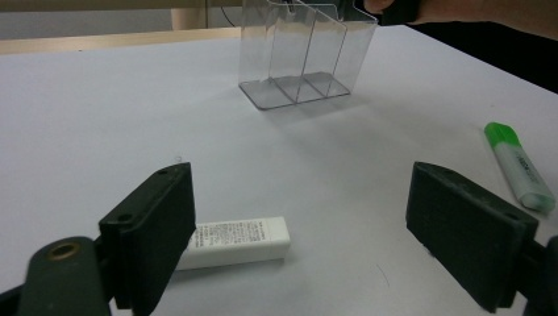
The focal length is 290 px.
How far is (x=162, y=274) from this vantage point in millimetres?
73

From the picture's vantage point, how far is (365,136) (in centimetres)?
28.5

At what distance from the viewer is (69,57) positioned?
313 mm

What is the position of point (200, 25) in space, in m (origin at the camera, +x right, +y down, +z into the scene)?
(-0.468, -0.794, 1.702)

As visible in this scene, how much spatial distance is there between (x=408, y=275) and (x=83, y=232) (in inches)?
7.81

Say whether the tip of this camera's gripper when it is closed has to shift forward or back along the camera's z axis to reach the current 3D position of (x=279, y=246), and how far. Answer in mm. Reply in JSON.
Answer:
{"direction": "forward", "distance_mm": 48}

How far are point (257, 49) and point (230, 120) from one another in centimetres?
7.0

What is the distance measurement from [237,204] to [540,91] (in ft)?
1.694

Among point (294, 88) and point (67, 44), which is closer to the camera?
point (294, 88)

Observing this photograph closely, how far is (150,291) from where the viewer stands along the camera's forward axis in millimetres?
67

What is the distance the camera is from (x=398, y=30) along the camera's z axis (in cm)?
58.3

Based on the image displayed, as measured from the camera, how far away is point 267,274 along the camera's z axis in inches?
6.50

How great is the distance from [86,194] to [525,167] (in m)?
0.358

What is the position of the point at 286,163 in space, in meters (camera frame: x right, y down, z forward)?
(0.006, 0.005, 0.238)

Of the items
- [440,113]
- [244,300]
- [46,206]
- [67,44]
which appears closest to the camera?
[244,300]

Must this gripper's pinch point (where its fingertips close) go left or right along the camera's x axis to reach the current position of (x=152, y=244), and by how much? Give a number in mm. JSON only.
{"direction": "left", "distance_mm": 39}

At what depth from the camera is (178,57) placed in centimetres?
35.3

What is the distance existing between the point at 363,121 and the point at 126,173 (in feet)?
0.750

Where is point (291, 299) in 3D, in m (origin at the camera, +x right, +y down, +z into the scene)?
(0.007, 0.078, 0.157)

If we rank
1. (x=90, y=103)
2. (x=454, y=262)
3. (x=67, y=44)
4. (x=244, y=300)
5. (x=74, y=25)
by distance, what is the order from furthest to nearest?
(x=74, y=25), (x=67, y=44), (x=90, y=103), (x=244, y=300), (x=454, y=262)

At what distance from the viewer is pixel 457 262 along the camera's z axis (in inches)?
3.03

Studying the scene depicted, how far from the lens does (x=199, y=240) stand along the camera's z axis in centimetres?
15.1

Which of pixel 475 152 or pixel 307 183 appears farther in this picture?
pixel 475 152

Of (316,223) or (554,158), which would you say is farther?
(554,158)

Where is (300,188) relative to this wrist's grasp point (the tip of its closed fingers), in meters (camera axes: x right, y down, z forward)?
(0.007, 0.016, 0.105)

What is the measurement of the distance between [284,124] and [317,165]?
6.0 centimetres

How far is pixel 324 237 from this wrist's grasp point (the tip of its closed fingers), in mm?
91
